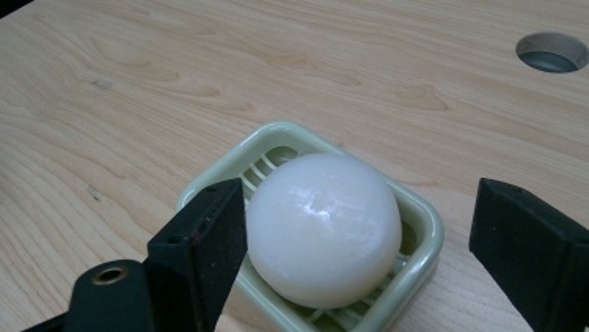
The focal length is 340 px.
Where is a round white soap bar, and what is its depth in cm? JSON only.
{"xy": [322, 219], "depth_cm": 13.4}
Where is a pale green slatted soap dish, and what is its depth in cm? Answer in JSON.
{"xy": [346, 326], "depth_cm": 14.1}
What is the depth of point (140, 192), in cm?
22.6
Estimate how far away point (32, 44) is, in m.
0.358
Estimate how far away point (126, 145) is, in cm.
25.4
